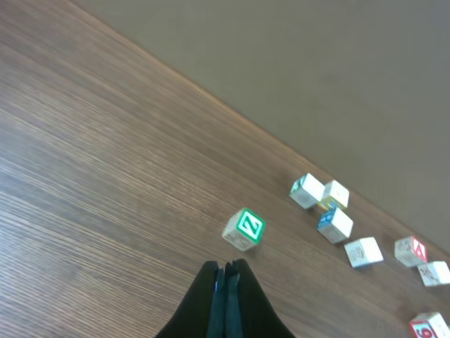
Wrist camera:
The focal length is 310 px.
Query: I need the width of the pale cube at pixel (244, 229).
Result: 4.0 cm
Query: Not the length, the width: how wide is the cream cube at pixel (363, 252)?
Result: The cream cube at pixel (363, 252): about 3.9 cm.
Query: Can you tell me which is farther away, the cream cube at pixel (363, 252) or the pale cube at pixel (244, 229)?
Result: The cream cube, I'd say.
